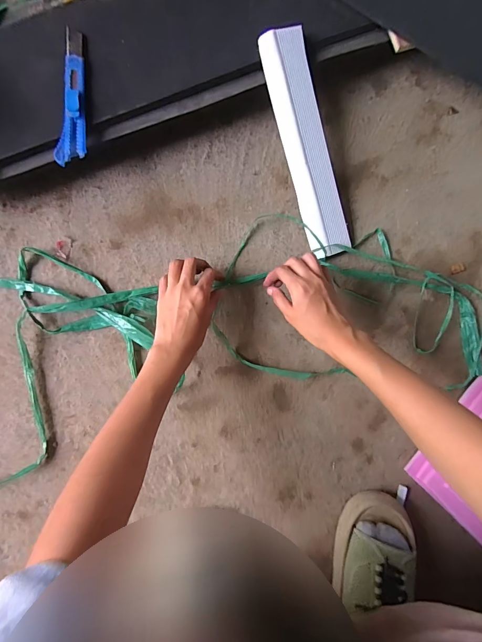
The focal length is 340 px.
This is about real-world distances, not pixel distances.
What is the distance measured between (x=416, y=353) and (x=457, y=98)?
41.0 cm

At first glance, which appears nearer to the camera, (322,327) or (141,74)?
(322,327)

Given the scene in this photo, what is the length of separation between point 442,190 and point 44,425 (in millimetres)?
674

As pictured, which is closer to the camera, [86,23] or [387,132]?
[86,23]

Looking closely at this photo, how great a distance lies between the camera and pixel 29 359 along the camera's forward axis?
17.56 inches

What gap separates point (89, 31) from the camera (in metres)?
0.41

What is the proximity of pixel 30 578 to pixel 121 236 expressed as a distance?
0.38 meters

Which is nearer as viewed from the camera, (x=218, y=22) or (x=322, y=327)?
(x=322, y=327)

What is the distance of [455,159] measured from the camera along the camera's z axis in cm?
53.3

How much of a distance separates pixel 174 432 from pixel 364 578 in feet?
1.00

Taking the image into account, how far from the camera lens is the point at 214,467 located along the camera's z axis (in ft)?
1.57

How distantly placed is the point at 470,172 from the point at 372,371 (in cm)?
41.2

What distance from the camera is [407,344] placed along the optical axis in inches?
19.97

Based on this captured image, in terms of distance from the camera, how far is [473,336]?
1.676 feet

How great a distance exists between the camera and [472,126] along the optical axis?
0.54 metres

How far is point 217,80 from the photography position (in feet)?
1.46

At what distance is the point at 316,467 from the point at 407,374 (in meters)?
0.24

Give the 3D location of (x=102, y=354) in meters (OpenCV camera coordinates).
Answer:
(-0.191, 0.046, 0.466)

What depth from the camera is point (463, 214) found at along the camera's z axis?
1.750ft

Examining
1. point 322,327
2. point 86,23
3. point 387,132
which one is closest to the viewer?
point 322,327

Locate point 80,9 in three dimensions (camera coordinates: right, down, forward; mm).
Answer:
(-199, -385, 419)

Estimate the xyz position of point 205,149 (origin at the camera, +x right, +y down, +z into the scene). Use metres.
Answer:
(-0.052, -0.248, 0.489)

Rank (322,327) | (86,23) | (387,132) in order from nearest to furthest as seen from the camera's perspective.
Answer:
(322,327), (86,23), (387,132)
